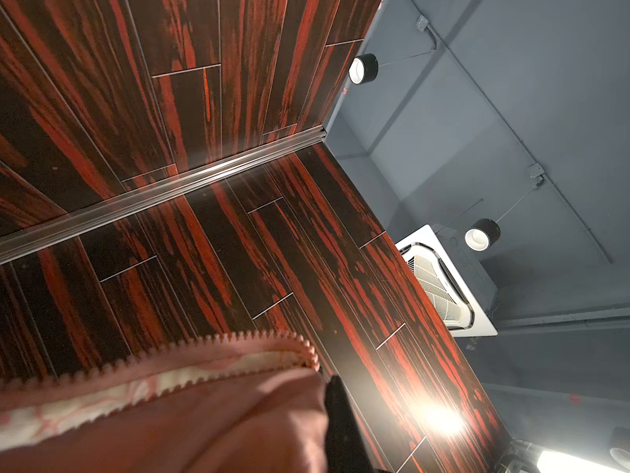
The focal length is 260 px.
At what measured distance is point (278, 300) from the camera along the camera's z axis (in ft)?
2.096

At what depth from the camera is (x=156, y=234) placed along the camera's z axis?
0.617 meters

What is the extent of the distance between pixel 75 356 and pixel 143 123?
1.386ft

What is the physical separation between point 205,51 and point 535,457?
1.080 meters

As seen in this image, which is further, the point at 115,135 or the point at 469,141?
the point at 469,141

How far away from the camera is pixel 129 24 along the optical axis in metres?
0.341

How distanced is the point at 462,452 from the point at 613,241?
2.151 m

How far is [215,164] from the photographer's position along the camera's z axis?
68.7 cm

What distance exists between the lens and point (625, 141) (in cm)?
162.1

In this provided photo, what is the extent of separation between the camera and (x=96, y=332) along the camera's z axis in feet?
1.718

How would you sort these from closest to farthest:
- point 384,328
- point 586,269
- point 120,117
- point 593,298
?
point 120,117 → point 384,328 → point 593,298 → point 586,269

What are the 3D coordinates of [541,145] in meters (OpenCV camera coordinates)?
(1.702, -0.637, 1.962)

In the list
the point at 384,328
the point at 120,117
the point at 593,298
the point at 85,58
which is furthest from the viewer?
the point at 593,298

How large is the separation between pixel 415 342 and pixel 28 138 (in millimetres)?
848

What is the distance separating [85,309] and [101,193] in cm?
22.0

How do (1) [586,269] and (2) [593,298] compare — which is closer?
(2) [593,298]

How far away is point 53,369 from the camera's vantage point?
490 millimetres

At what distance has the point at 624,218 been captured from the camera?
174.5 cm

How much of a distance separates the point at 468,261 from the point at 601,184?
3.116 feet

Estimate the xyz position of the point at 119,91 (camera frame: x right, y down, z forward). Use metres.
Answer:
(-0.288, -0.200, 0.402)

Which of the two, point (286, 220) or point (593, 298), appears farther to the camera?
point (593, 298)

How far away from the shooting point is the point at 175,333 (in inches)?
21.98

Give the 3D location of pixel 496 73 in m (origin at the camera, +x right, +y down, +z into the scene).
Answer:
(1.393, -1.168, 2.027)
